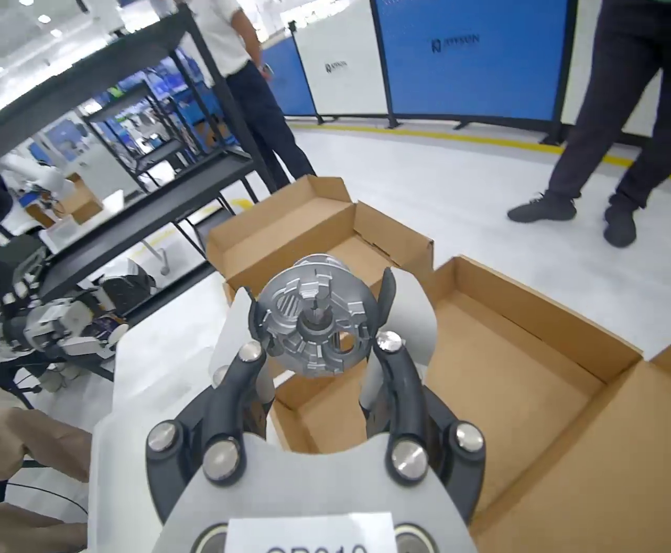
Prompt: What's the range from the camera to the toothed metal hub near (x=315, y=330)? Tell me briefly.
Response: Looking through the camera, the toothed metal hub near (x=315, y=330) is about 114 millimetres away.

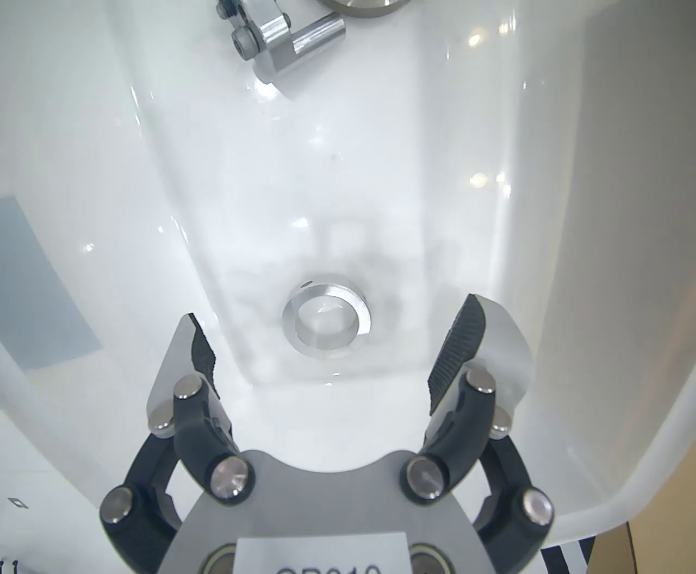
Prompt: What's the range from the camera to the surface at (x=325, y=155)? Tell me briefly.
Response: Looking through the camera, the surface at (x=325, y=155) is about 127 millimetres away.

